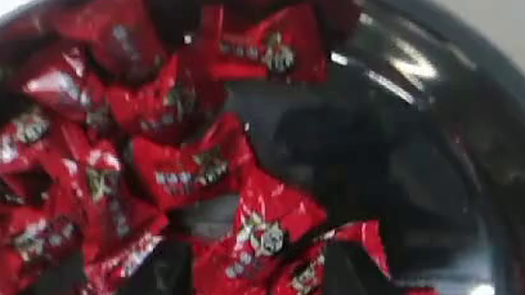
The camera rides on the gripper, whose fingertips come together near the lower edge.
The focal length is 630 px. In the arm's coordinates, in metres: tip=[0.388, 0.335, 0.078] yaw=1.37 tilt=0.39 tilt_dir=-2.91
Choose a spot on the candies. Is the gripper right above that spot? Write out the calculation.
Candies: pixel (176, 169)
Going straight down, the gripper lands at: (297, 219)
Gap right in the picture ≈ -0.038 m
Gap up in the picture ≈ 0.014 m
Picture right, in the arm's axes = (cos(yaw), sin(yaw)) = (cos(1.37), sin(1.37)) = (0.199, 0.980)
Picture up, in the arm's axes = (-sin(yaw), cos(yaw)) = (-0.980, 0.199)
Move = gap right × picture right + gap up × picture up = -0.038 × (0.199, 0.980) + 0.014 × (-0.980, 0.199) = (-0.021, -0.034) m
Target = tip + move = (0.388, 0.335) + (-0.021, -0.034) = (0.367, 0.301) m
Length of the move = √((-0.021)² + (-0.034)²) = 0.040 m
Lined up (within 0.02 m)? 0.040 ≥ 0.02, so no
